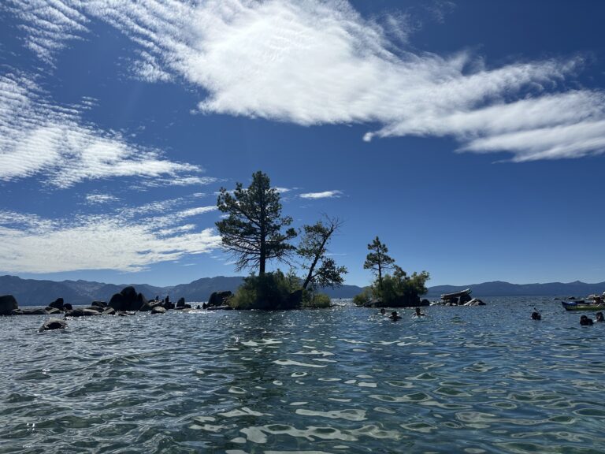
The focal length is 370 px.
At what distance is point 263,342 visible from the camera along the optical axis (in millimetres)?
17891

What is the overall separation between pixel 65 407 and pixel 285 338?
41.0 ft

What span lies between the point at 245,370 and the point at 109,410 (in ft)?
15.1

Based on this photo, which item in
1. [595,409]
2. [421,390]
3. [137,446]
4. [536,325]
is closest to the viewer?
[137,446]

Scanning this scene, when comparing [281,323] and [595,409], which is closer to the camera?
[595,409]

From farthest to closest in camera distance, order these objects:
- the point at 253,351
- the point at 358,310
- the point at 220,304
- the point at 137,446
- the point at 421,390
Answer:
the point at 220,304 → the point at 358,310 → the point at 253,351 → the point at 421,390 → the point at 137,446

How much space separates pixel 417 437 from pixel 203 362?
869 centimetres

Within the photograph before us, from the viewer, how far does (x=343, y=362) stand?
41.4ft

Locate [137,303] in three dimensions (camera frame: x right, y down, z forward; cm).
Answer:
(-2409, 1110, 5462)

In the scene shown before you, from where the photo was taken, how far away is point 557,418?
21.9 ft

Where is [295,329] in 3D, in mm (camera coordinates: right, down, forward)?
(-477, 6551, 23844)

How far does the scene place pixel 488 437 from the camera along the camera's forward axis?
19.2 feet

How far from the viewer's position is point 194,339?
1947 centimetres

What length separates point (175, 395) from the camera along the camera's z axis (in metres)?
8.68

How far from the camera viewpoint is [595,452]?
17.3 ft

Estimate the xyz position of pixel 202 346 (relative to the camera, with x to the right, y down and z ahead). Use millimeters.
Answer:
(-4504, 5352, 16781)

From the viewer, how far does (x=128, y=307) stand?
176ft

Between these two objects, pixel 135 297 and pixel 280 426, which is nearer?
pixel 280 426

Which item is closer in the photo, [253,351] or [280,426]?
[280,426]

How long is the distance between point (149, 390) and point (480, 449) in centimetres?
739

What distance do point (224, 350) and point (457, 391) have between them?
9.78 meters

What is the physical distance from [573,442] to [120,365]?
12253 millimetres

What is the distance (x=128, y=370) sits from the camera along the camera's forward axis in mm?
11555
